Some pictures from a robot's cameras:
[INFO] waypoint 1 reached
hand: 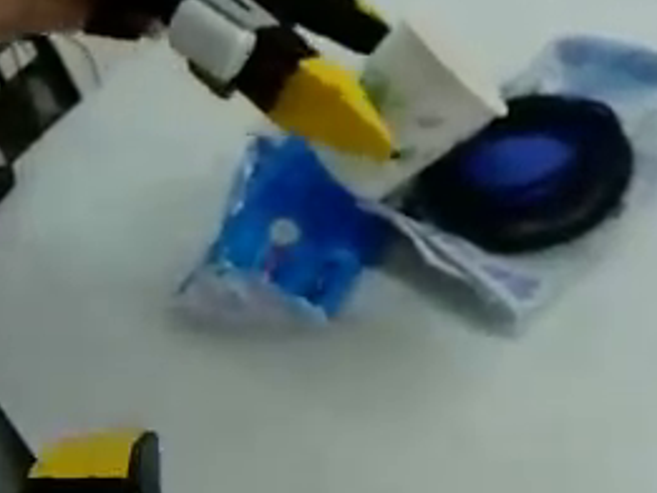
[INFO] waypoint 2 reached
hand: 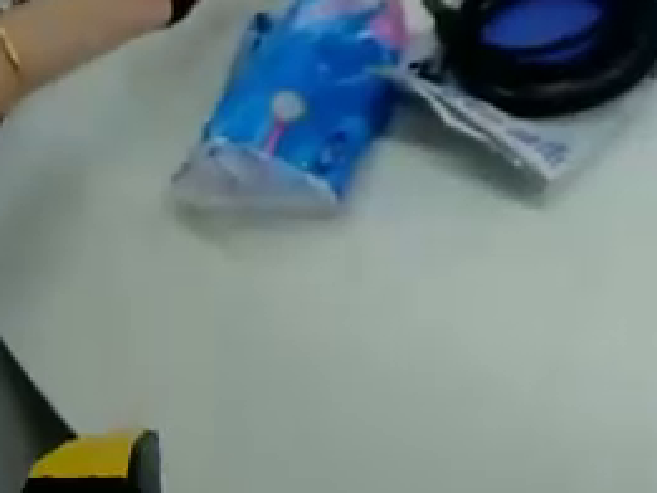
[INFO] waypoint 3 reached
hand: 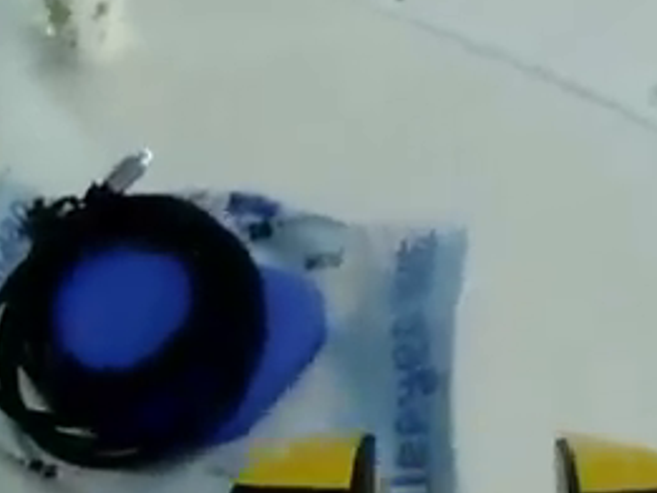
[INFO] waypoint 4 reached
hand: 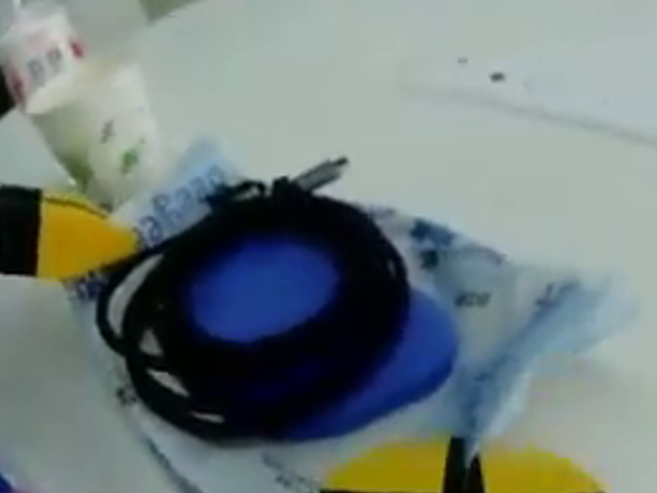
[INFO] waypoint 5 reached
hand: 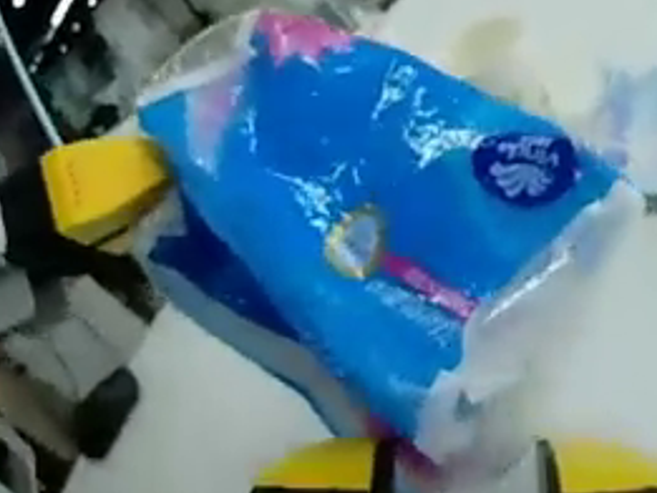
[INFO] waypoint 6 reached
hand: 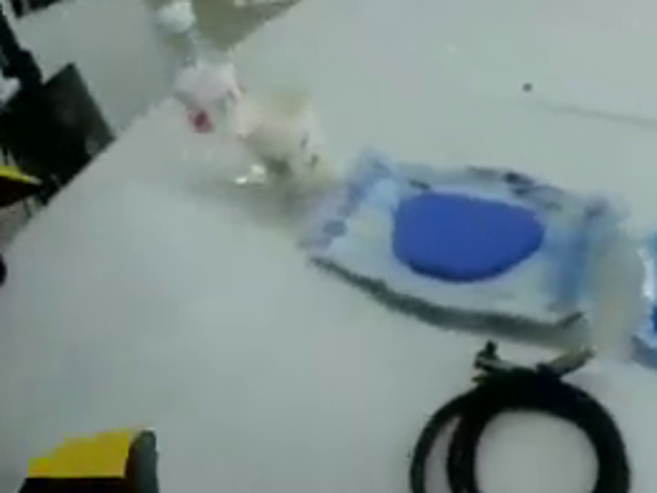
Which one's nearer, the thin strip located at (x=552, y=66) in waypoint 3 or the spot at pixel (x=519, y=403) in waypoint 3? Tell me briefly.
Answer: The spot at pixel (x=519, y=403) in waypoint 3, it seems.
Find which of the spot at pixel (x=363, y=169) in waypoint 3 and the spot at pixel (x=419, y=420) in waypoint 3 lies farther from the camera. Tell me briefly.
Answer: The spot at pixel (x=363, y=169) in waypoint 3 is deeper.
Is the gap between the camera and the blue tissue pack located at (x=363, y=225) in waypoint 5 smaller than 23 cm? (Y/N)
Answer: Y.
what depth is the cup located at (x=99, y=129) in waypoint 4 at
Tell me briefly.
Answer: It's about 24.2 cm away.
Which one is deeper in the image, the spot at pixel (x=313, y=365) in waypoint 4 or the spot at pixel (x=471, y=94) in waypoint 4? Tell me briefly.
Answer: The spot at pixel (x=471, y=94) in waypoint 4 is further away.
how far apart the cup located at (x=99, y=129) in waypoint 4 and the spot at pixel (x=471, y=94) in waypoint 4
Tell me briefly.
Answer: 20.3 cm
